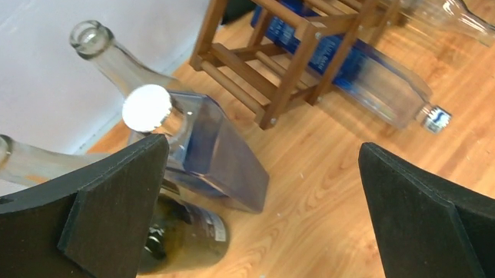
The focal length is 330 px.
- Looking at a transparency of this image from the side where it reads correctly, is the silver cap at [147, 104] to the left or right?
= left
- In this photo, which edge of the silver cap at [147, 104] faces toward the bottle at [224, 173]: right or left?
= right
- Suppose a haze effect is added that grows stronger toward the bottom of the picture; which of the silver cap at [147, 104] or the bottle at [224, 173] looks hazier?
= the bottle
